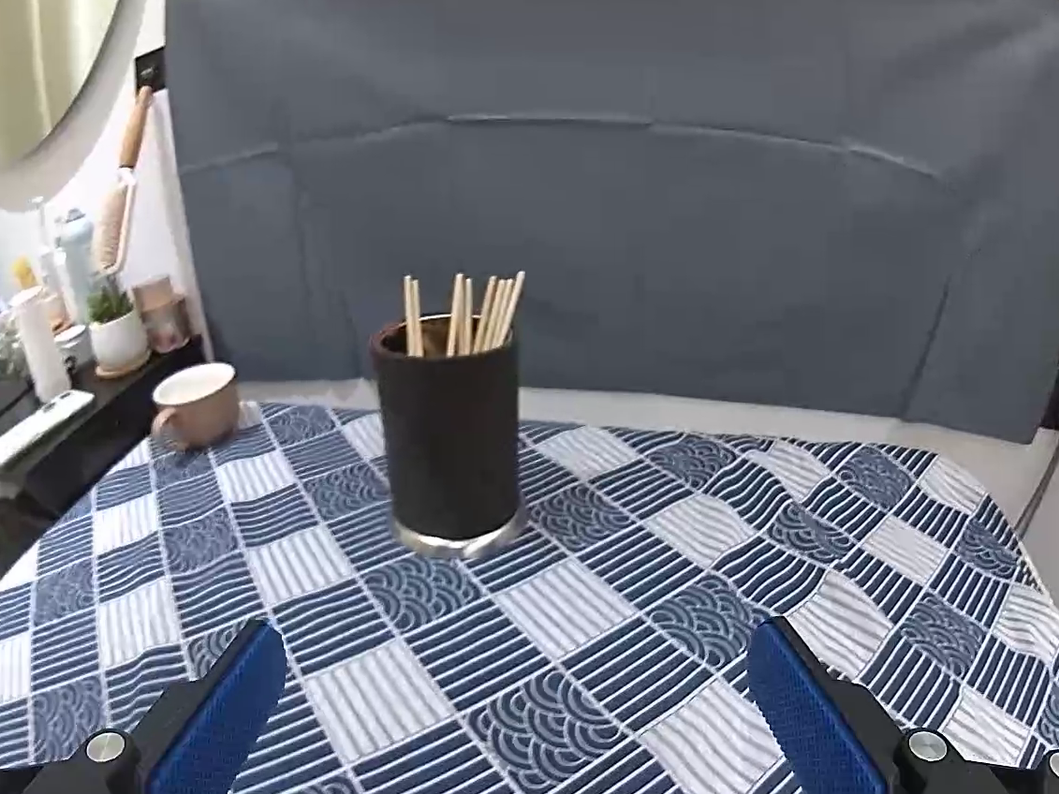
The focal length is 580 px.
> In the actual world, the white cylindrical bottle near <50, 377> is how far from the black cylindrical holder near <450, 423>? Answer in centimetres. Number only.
60.1
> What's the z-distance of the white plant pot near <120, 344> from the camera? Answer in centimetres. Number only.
60.5
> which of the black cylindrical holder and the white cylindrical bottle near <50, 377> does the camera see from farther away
white cylindrical bottle
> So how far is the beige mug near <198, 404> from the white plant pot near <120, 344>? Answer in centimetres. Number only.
19.2
